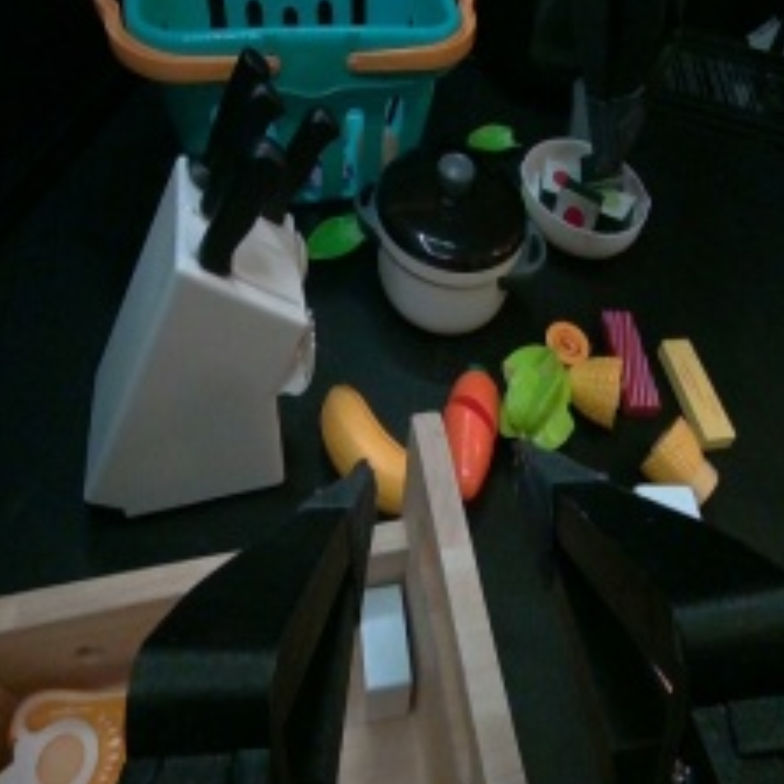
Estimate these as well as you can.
Query: In a photo editor, should I drag the banana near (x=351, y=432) left or right to bring it horizontally closer to the carrot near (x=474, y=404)?
A: right
B: left
Result: A: right
Query: If a robot mixed up left and right and fetched what it thought was the left one of the carrot and the banana in this image, which would it bring, the carrot or the banana?
A: the carrot
B: the banana
Result: A: the carrot
